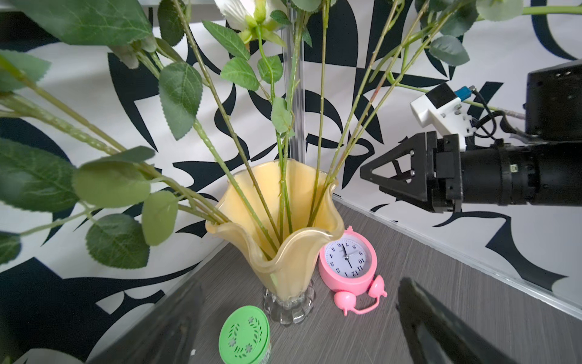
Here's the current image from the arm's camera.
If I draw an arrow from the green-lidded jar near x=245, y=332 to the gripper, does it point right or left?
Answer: right
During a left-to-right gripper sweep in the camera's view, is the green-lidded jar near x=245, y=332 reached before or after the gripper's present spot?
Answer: before
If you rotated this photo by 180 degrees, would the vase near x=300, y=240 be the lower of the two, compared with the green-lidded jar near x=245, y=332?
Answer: yes
